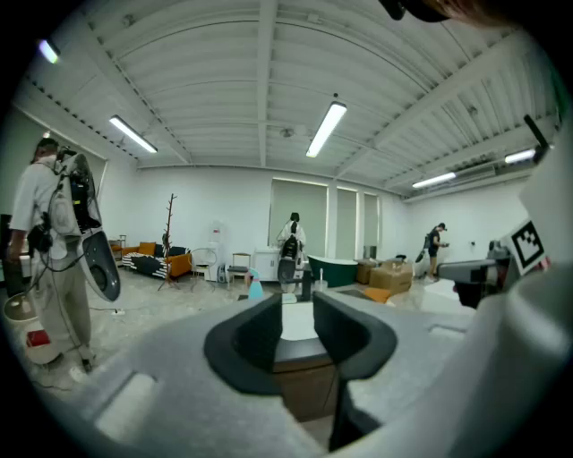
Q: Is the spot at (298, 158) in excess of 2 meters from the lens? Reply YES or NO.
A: YES
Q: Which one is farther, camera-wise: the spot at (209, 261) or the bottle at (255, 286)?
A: the spot at (209, 261)
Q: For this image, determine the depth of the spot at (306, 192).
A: roughly 3.26 meters
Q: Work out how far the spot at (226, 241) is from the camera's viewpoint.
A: roughly 2.77 meters
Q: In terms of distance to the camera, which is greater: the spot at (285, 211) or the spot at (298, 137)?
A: the spot at (285, 211)
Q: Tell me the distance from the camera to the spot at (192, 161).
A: roughly 2.45 meters
